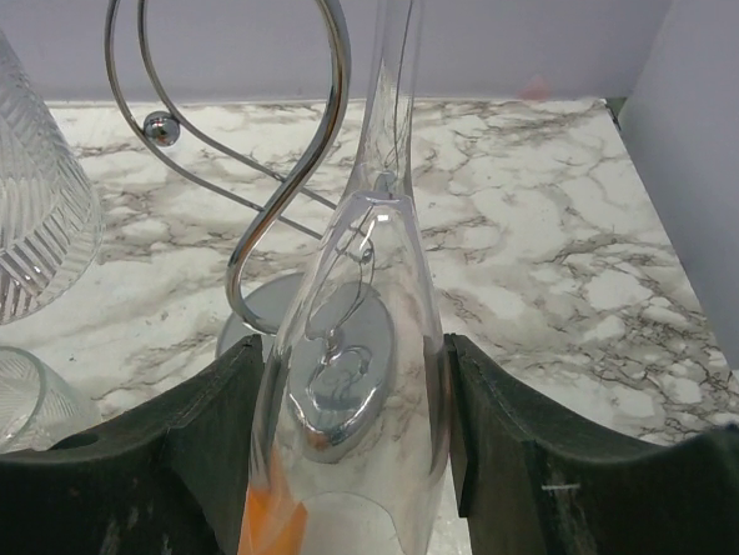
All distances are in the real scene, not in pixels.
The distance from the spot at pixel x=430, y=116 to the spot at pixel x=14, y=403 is 47 centimetres.
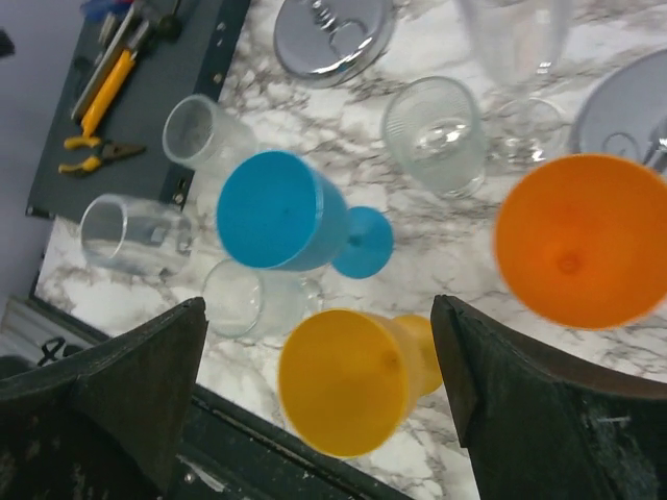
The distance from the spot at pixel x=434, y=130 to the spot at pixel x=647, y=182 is 14 centimetres.
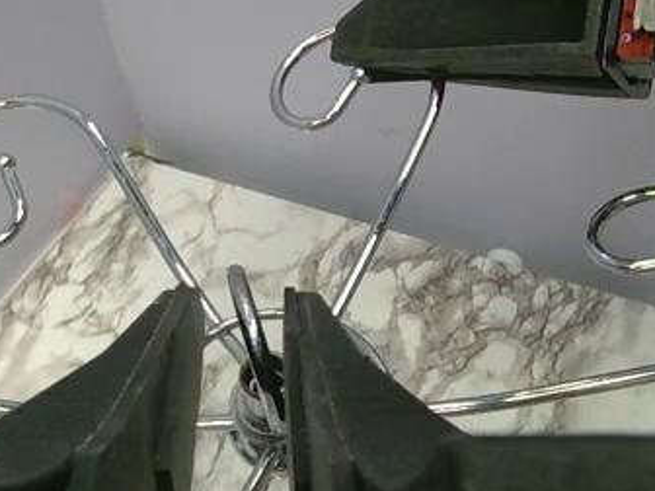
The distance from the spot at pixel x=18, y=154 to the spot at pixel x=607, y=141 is 45 centimetres.
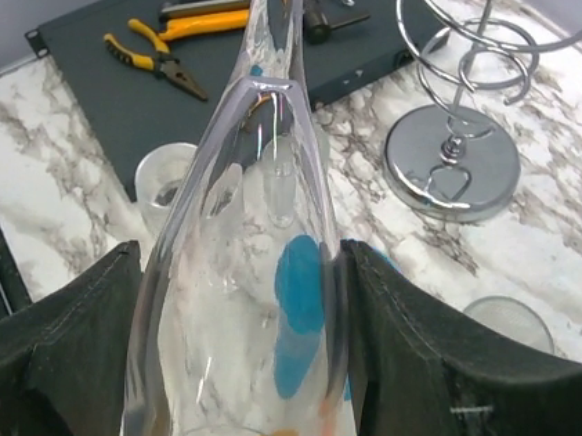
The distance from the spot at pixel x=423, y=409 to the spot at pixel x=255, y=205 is 6 centimetres.
